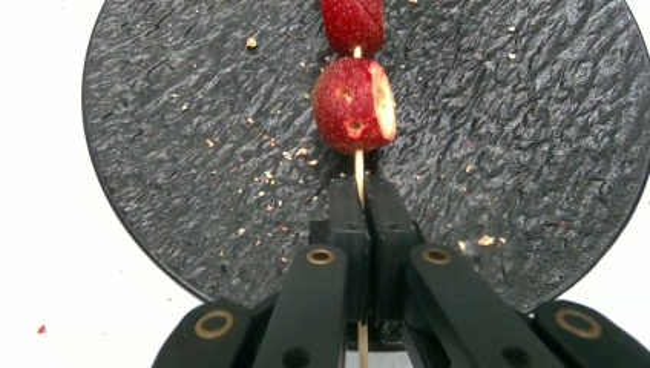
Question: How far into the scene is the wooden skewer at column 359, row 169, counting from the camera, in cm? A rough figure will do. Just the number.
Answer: 10

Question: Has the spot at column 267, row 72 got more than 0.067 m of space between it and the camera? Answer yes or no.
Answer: yes

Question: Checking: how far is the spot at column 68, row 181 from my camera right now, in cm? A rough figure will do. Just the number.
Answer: 13

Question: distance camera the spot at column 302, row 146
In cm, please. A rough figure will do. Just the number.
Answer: 13

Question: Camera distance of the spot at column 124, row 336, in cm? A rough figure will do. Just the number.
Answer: 11

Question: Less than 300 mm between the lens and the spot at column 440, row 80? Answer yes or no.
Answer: yes

